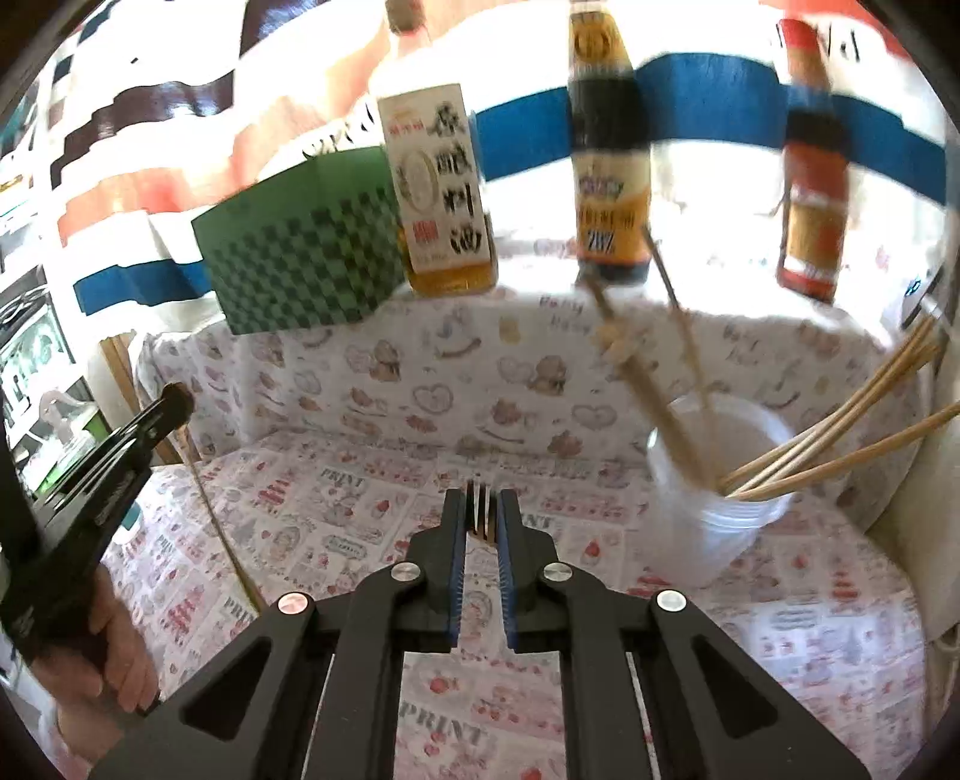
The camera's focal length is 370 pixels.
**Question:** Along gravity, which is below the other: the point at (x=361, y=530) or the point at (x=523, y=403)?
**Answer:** point at (x=361, y=530)

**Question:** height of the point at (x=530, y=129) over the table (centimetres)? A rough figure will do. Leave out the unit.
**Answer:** 27

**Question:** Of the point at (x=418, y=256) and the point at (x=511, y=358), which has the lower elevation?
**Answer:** point at (x=511, y=358)

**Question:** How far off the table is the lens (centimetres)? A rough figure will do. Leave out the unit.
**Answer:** 23

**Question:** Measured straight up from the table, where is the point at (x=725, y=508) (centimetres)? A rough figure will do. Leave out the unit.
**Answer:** 10

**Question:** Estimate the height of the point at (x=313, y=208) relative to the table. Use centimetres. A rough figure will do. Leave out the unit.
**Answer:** 24

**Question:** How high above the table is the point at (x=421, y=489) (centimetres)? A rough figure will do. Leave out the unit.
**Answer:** 0

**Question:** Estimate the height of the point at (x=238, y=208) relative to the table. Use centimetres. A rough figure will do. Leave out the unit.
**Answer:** 26

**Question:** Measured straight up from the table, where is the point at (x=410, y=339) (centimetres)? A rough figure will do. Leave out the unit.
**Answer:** 12

